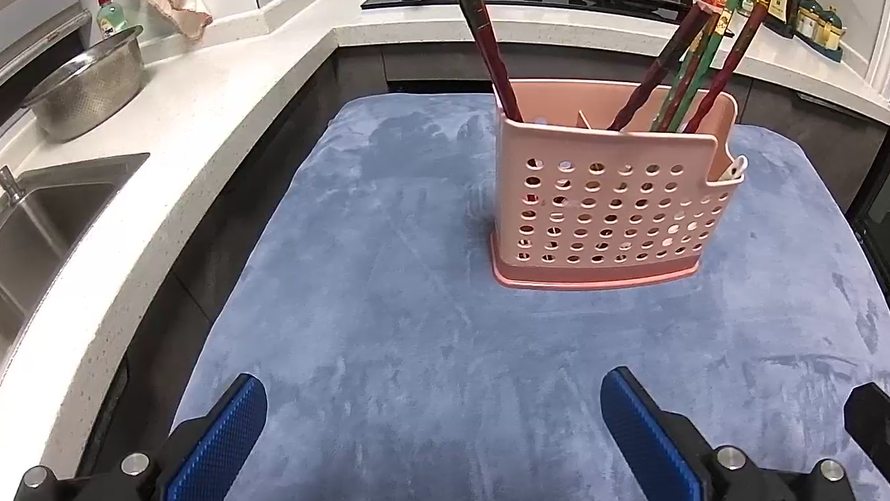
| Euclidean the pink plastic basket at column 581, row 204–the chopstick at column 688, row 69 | 12.8 cm. |
